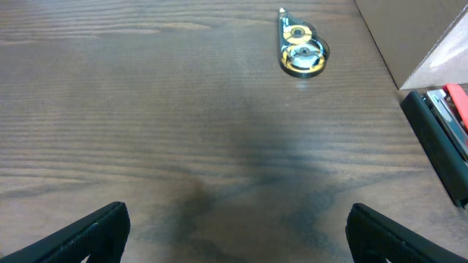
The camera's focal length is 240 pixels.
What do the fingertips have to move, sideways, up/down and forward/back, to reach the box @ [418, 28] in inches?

5.7 inches to the right, 2.5 inches up, 5.3 inches forward.

